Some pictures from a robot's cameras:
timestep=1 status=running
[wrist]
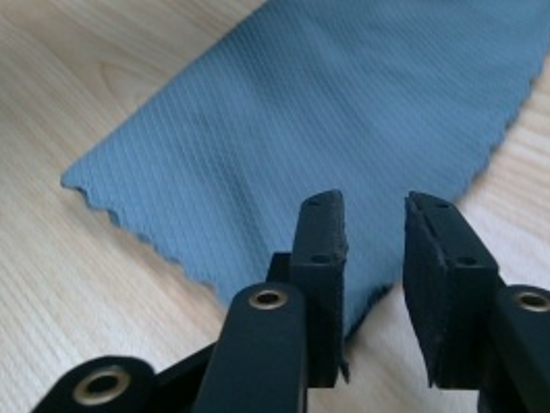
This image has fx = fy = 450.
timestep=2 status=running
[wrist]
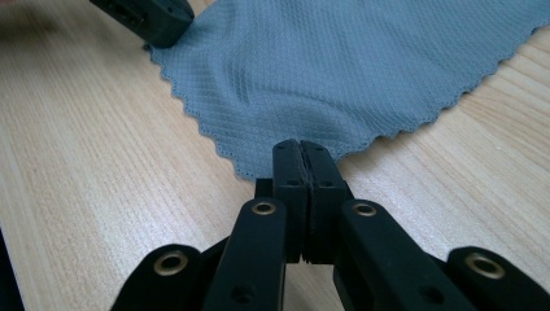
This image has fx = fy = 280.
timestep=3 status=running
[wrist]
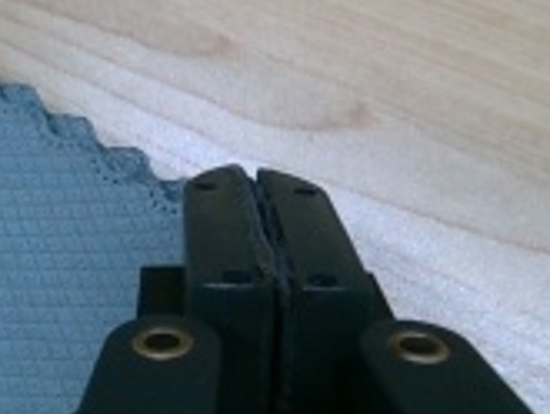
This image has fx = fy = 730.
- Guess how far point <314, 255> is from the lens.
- 0.084m
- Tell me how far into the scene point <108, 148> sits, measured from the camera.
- 0.136m
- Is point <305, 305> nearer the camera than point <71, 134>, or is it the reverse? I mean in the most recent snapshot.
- point <305, 305>
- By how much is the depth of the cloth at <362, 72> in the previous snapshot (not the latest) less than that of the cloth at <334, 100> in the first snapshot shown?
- 0.041m
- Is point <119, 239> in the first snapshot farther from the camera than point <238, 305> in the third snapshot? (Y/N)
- Y
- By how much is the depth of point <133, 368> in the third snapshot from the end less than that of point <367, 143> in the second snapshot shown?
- 0.045m
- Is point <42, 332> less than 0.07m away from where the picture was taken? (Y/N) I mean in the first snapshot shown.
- N
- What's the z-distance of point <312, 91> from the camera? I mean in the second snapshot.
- 0.125m
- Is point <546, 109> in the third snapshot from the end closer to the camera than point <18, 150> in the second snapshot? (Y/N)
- N
